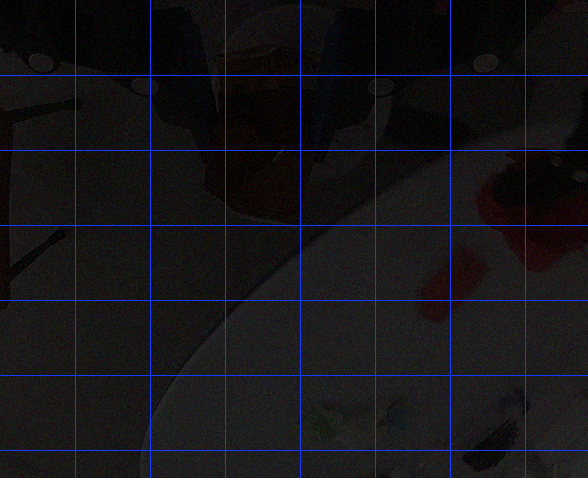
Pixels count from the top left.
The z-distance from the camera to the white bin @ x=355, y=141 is 21.0 inches.
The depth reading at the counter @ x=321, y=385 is 14.0 inches.
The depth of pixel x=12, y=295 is 39.6 inches.
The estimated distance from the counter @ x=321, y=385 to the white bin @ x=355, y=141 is 14.4 inches.
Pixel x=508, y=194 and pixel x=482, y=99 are 46.4 inches apart.
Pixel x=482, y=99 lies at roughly 41.3 inches from the camera.
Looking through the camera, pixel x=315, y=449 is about 16.1 inches away.
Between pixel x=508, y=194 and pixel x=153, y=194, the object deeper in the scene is pixel x=153, y=194.
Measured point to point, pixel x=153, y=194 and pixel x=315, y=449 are 33.2 inches apart.
